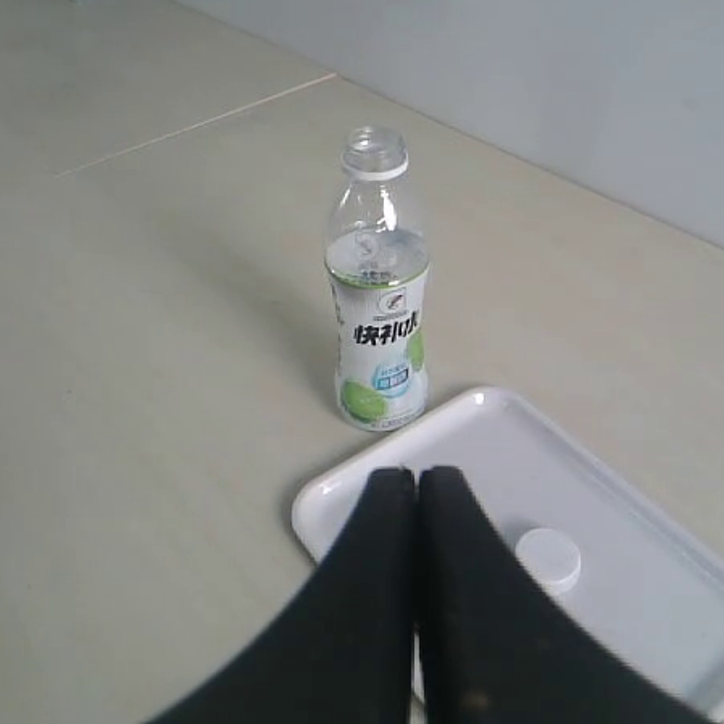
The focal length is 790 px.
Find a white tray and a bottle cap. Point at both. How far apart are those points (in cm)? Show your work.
White tray: at (687, 611), depth ≈ 46.1 cm
Bottle cap: at (550, 558), depth ≈ 48.3 cm
Gap across the image ≈ 7.8 cm
Depth gap = 48.3 - 46.1 = 2.2 cm
Total distance = √(gap across the image² + depth gap²) = √(7.8² + 2.2²) = 8.1 cm
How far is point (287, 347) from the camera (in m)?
0.644
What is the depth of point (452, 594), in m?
0.082
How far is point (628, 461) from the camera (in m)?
0.545
